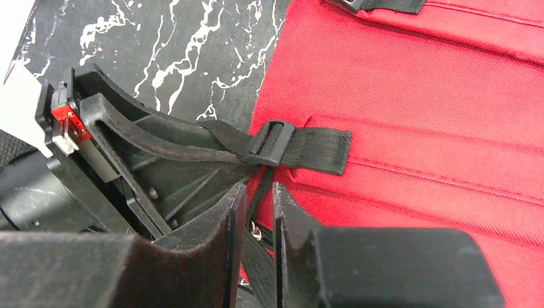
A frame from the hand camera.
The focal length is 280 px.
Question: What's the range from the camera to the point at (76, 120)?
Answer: It's roughly 0.130 metres from the lens.

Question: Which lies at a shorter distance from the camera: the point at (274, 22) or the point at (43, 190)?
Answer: It looks like the point at (43, 190) is nearer.

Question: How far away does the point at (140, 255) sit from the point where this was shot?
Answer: 0.040 metres from the camera.

